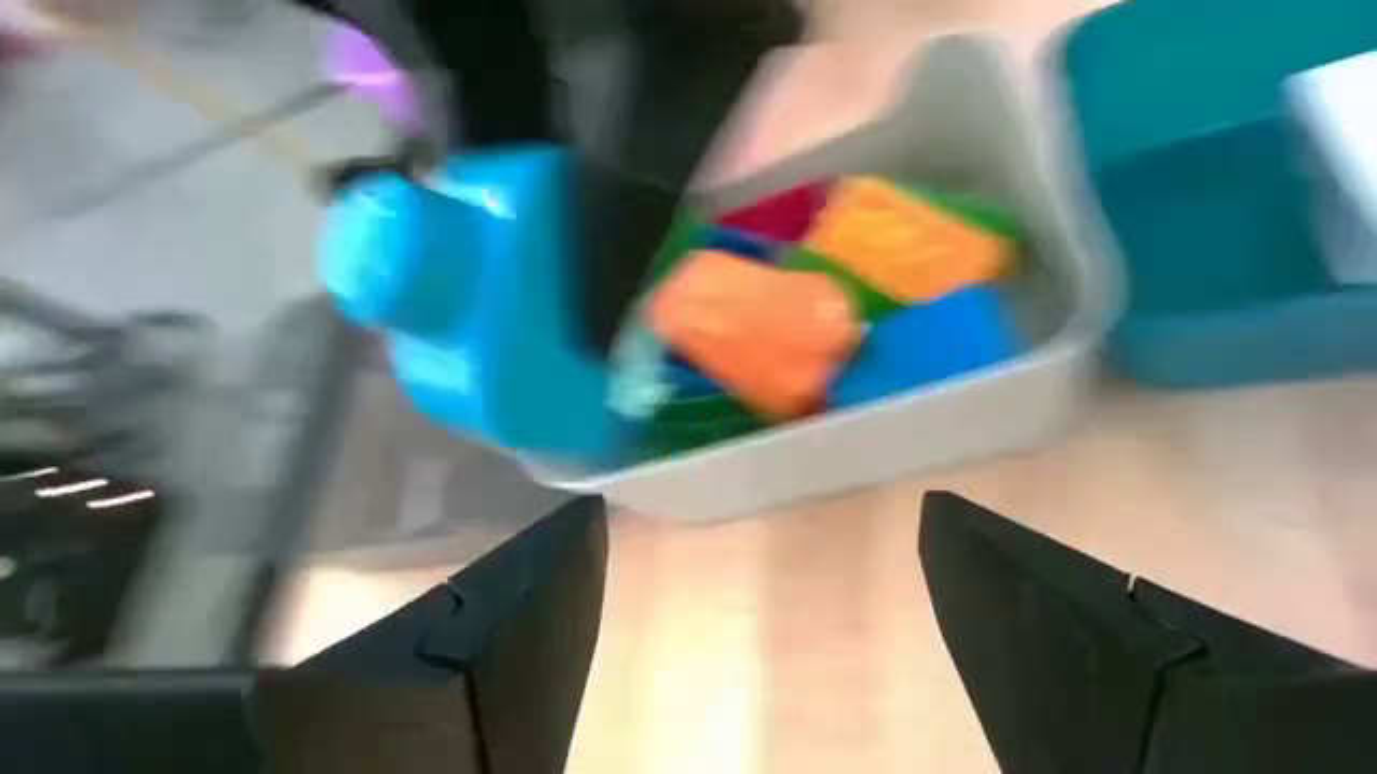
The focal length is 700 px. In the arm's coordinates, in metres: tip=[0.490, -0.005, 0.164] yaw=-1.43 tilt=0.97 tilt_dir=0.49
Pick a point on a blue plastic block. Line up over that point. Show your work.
Blue plastic block: at (939, 340)
Spot straight below the gripper: (941, 670)
Gap right in the image ~ 0.026 m
Gap up in the image ~ 0.084 m
Image right, in the arm's axes = (cos(yaw), sin(yaw)) = (cos(-1.43), sin(-1.43)) = (0.140, -0.990)
Image up, in the arm's axes = (-sin(yaw), cos(yaw)) = (0.990, 0.140)
Move = gap right * image right + gap up * image up = 0.026 * (0.140, -0.990) + 0.084 * (0.990, 0.140) = (0.087, -0.014) m
Goal = tip + move = (0.490, -0.005) + (0.087, -0.014) = (0.577, -0.019) m
Distance to move = sqrt(0.087**2 + (-0.014)**2) = 0.088 m
Already lined up (within 0.02 m)? 0.088 >= 0.02, so no
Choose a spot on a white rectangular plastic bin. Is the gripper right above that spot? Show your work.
White rectangular plastic bin: at (954, 136)
Spot straight below the gripper: (941, 670)
Gap right in the image ~ 0.047 m
Gap up in the image ~ 0.181 m
Image right, in the arm's axes = (cos(yaw), sin(yaw)) = (cos(-1.43), sin(-1.43)) = (0.140, -0.990)
Image up, in the arm's axes = (-sin(yaw), cos(yaw)) = (0.990, 0.140)
Move = gap right * image right + gap up * image up = 0.047 * (0.140, -0.990) + 0.181 * (0.990, 0.140) = (0.186, -0.021) m
Goal = tip + move = (0.490, -0.005) + (0.186, -0.021) = (0.676, -0.026) m
Distance to move = sqrt(0.186**2 + (-0.021)**2) = 0.187 m
Lined up (within 0.02 m)? 0.187 >= 0.02, so no
